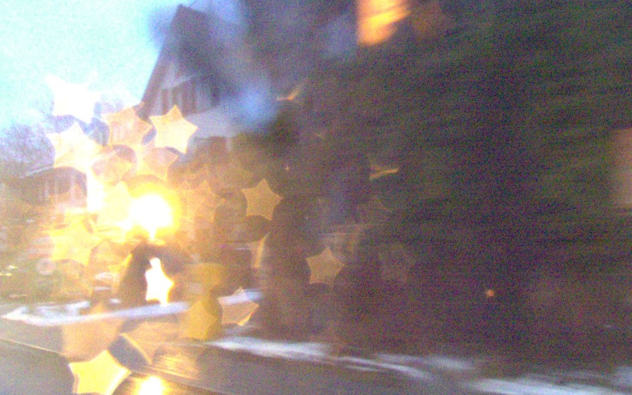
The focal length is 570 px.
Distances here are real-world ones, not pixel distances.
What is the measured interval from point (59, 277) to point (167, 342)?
6509 mm

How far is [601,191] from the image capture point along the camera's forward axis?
599 centimetres

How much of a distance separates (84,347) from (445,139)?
274 inches

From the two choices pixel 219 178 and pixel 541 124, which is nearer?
pixel 541 124

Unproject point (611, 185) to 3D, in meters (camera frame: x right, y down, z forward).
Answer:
(3.20, -0.13, 5.99)

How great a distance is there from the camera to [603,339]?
552 centimetres

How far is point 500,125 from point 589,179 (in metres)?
1.21

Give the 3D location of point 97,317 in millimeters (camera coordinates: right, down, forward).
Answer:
(-5470, 2930, 14389)

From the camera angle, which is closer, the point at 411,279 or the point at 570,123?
the point at 570,123

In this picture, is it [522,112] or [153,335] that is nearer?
[522,112]

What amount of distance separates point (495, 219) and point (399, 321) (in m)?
2.14

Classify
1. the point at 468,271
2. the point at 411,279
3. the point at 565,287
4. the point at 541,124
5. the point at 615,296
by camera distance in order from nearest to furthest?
1. the point at 615,296
2. the point at 541,124
3. the point at 565,287
4. the point at 468,271
5. the point at 411,279

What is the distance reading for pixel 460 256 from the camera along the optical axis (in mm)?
7121

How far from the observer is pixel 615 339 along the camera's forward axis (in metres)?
5.61

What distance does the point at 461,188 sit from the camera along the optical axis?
270 inches

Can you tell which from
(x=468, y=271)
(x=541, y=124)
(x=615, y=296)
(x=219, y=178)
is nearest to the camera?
(x=615, y=296)

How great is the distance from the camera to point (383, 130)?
7652 mm

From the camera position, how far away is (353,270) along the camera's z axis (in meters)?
7.94

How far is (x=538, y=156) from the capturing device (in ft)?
19.3

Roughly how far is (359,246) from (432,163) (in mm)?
1778

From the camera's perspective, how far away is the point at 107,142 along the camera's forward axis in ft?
119

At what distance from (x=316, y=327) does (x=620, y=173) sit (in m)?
4.60

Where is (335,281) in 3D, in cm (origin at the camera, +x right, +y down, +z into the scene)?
(30, 122, 846)
